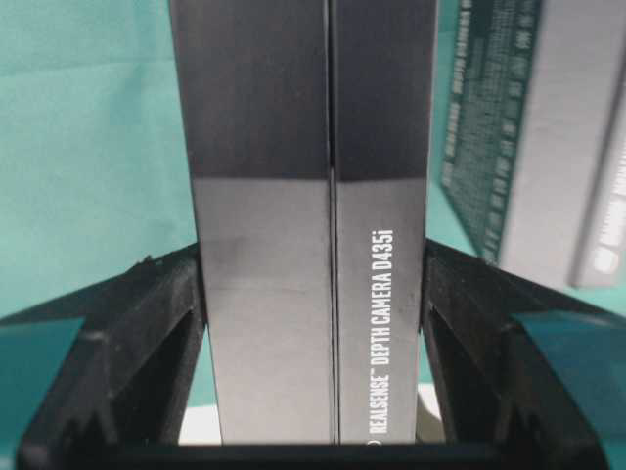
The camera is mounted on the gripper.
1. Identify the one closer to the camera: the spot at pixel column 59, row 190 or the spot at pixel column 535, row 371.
the spot at pixel column 535, row 371
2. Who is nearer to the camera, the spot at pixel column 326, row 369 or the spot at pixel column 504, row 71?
the spot at pixel column 326, row 369
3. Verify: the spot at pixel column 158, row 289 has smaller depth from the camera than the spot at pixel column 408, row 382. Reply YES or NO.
YES
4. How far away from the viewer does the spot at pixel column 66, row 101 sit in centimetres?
29.3 centimetres
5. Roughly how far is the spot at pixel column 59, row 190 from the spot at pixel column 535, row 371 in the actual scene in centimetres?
28.0 centimetres
